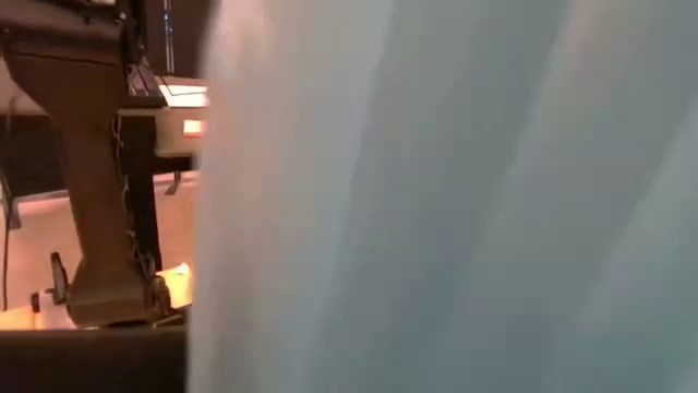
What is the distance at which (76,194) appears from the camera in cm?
30.3

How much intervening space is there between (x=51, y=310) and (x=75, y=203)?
0.831 feet

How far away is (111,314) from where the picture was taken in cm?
37.0

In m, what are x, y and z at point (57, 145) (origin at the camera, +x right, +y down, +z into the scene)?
(-0.228, -0.042, 0.270)

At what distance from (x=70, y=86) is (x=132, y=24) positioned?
0.077m

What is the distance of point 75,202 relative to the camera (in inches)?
12.20

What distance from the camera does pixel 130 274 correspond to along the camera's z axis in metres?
0.366

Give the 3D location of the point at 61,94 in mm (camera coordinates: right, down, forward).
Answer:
(-204, -75, 246)

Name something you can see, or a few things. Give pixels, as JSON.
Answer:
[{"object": "bag", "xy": [458, 197]}]

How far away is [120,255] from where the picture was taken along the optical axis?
356 mm

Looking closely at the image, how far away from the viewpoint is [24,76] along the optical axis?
0.754 ft

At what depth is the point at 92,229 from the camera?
0.327 meters

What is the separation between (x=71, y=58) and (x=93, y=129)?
5.6cm

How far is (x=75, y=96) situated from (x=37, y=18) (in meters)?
0.052

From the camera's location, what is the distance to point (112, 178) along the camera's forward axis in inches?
12.52
